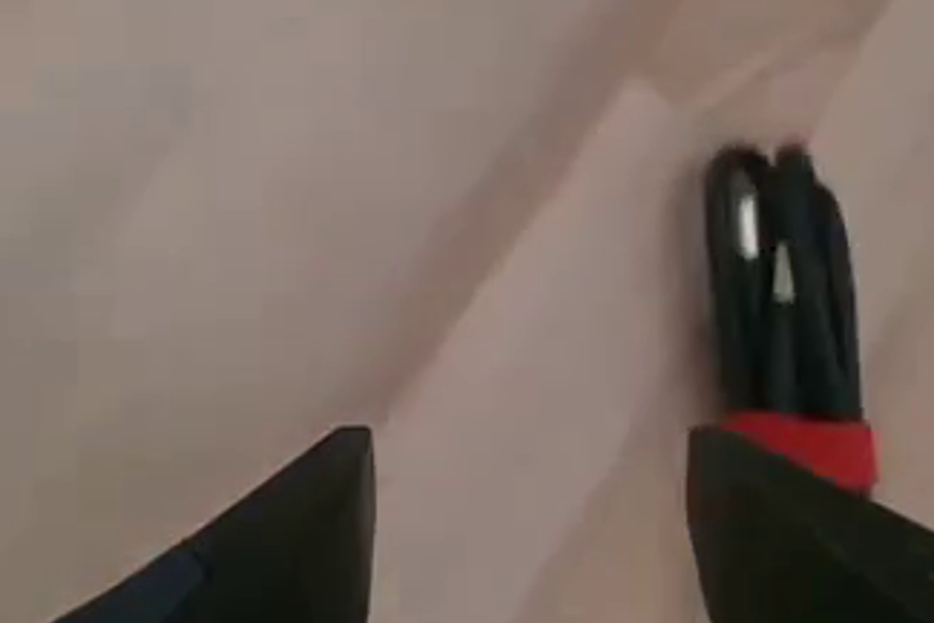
Relative to the gripper, the red strap is on the right.
Depth-wise, along the approach, the red strap lies in front of the fingers by 7.3 cm.
